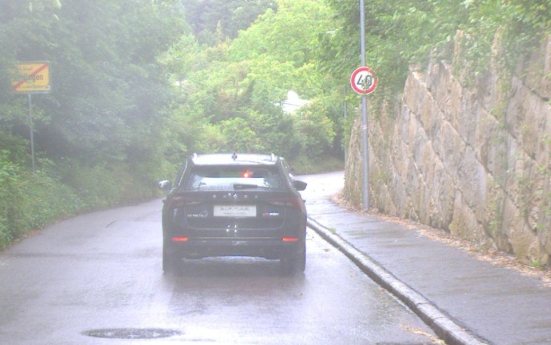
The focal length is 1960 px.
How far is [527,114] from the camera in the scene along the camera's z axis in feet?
78.4

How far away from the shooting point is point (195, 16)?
64506 millimetres

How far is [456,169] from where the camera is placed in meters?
31.1

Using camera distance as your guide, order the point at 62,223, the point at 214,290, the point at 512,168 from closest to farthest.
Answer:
the point at 214,290
the point at 512,168
the point at 62,223

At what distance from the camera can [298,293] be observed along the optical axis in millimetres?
21060

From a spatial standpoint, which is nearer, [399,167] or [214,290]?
[214,290]

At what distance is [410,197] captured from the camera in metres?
38.8

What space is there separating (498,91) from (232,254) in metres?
5.49

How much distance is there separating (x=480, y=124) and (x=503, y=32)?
2012 millimetres

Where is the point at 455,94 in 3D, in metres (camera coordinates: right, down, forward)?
(2.92, -1.25, 31.93)

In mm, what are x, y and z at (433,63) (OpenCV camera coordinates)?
(2820, -1920, 35023)

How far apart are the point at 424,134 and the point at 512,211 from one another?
12.9 meters

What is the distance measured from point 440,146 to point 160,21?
22.3 m

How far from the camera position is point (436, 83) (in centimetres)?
3631

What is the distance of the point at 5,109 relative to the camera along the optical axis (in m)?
34.8

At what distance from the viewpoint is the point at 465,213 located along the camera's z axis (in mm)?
28864

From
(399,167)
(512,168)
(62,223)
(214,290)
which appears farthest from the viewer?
(399,167)

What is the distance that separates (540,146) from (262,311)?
5426mm

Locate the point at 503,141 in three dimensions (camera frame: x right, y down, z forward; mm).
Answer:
(2982, -405, 25673)

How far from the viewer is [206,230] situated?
22650mm

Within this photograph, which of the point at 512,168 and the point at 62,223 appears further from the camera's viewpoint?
the point at 62,223

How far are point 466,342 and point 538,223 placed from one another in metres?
7.73
